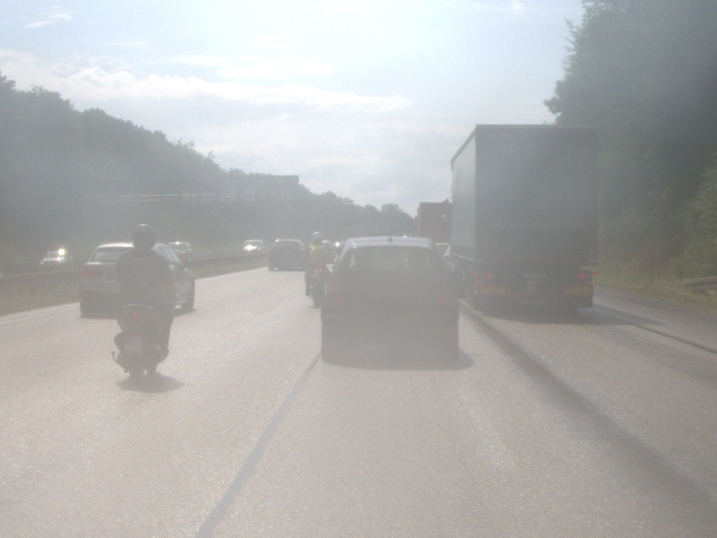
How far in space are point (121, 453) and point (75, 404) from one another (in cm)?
352

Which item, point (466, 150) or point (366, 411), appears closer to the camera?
point (366, 411)

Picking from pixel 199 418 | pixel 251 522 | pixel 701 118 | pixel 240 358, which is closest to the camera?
pixel 251 522

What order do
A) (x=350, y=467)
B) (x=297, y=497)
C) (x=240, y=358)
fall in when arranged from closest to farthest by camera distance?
(x=297, y=497) < (x=350, y=467) < (x=240, y=358)

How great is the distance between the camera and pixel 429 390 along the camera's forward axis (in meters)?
16.6

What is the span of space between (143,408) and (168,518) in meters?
5.60

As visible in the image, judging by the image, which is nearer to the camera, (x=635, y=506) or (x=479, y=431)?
(x=635, y=506)

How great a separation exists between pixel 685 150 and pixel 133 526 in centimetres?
7225

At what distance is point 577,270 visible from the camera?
111 feet

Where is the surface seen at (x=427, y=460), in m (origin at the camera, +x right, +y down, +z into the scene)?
(0.48, 1.32, 11.37)

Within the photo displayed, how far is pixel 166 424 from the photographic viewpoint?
44.8 ft

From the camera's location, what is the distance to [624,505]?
939 centimetres

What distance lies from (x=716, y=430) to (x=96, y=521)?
238 inches

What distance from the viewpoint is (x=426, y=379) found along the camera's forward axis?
706 inches

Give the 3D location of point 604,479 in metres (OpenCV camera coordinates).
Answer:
(1.56, 1.33, 10.33)

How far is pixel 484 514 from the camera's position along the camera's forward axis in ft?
29.7

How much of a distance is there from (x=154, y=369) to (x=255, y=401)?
179 cm

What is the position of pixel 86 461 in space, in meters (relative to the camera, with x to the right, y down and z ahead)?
(-1.83, 1.29, 11.06)

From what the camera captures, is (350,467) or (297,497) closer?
(297,497)

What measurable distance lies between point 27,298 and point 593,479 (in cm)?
2605

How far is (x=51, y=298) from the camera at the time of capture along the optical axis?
3686 centimetres

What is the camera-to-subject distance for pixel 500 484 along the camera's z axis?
10.1 meters

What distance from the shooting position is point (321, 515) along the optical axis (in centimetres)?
911
